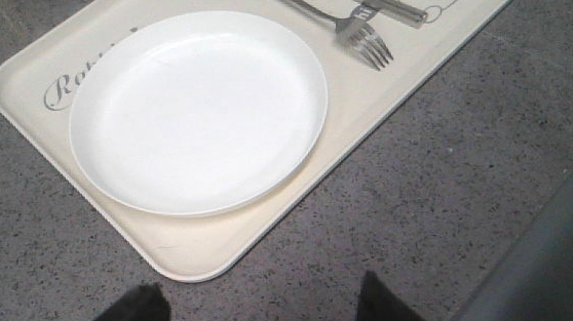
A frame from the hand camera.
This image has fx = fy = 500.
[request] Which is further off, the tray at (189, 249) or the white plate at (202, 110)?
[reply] The white plate
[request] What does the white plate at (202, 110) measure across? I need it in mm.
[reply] Approx. 183 mm
